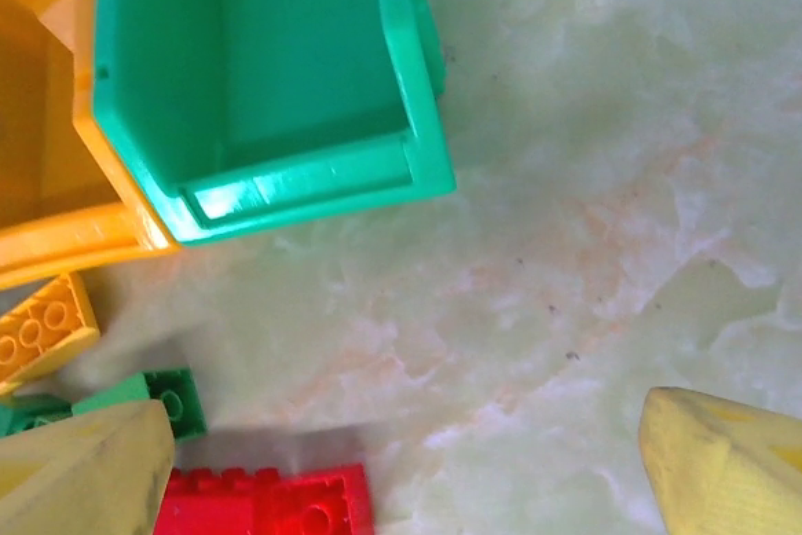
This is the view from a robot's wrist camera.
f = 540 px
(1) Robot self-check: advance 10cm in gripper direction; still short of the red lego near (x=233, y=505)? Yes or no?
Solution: No
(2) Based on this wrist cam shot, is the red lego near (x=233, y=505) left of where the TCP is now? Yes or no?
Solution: Yes
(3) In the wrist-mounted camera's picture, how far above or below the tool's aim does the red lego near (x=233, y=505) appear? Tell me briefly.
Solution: 11.0cm down in the wrist view.
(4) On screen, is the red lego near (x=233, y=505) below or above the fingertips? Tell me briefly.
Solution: The red lego near (x=233, y=505) appears below the fingertips in the camera image.
